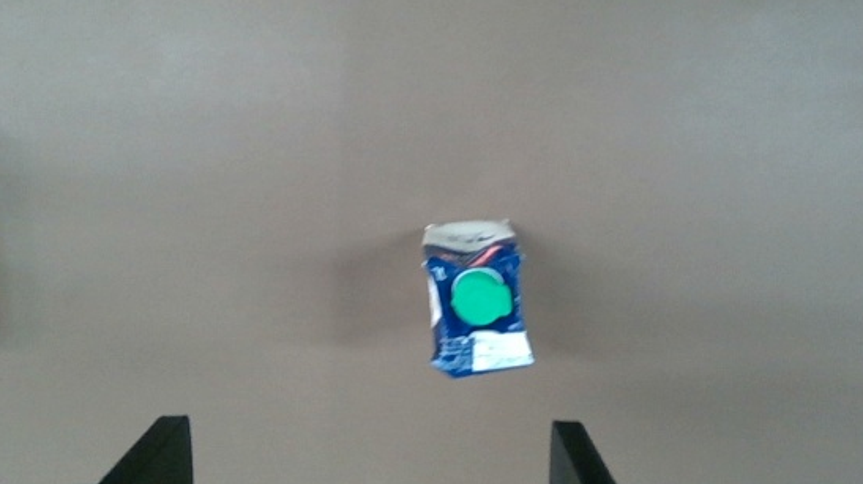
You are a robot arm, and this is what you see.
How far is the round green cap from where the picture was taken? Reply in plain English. 37.8 cm or so.
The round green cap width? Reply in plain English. Somewhere near 3.7 cm.
